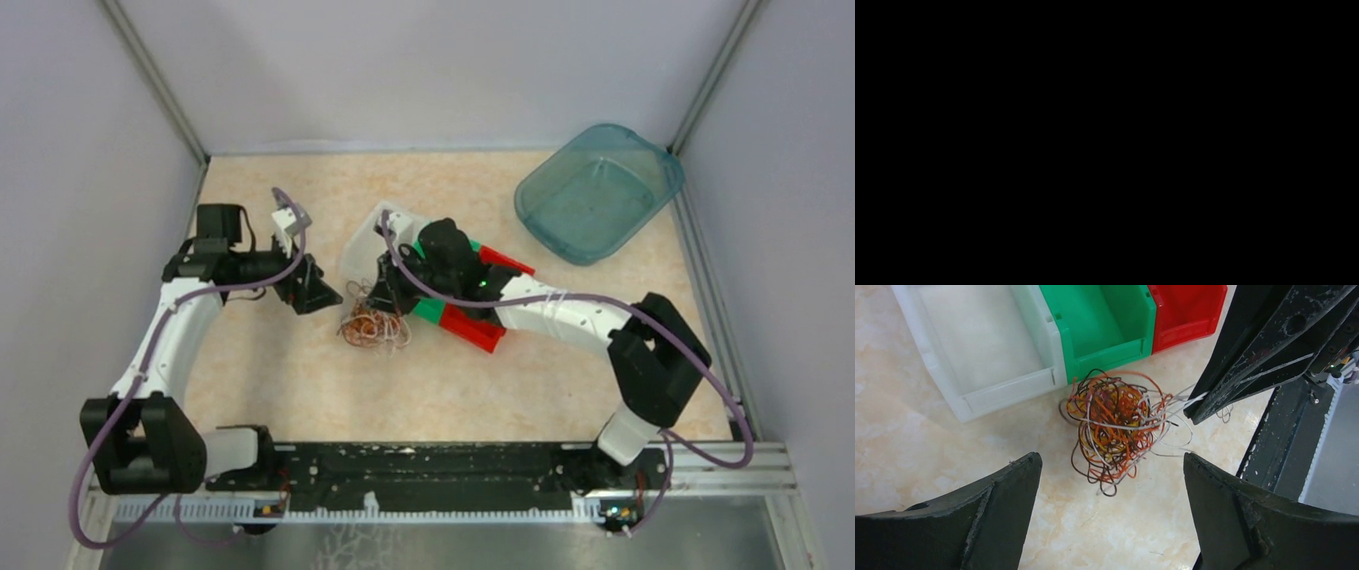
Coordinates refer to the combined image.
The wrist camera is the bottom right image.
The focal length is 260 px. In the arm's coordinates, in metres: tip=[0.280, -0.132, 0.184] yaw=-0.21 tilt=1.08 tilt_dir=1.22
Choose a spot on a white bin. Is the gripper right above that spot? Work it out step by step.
White bin: at (974, 356)
Spot straight below the gripper: (1076, 469)
Offset right in the picture ≈ -0.124 m
Offset up in the picture ≈ 0.129 m
Picture right, in the arm's axes = (cos(yaw), sin(yaw)) = (cos(-0.21), sin(-0.21)) = (0.978, -0.208)
Picture up, in the arm's axes = (-sin(yaw), cos(yaw)) = (0.208, 0.978)
Move = offset right × picture right + offset up × picture up = -0.124 × (0.978, -0.208) + 0.129 × (0.208, 0.978) = (-0.094, 0.152) m
Target = tip + move = (0.280, -0.132) + (-0.094, 0.152) = (0.186, 0.020) m
Length of the move = √((-0.094)² + 0.152²) = 0.179 m
Lined up (within 0.02 m)? 0.179 ≥ 0.02, so no
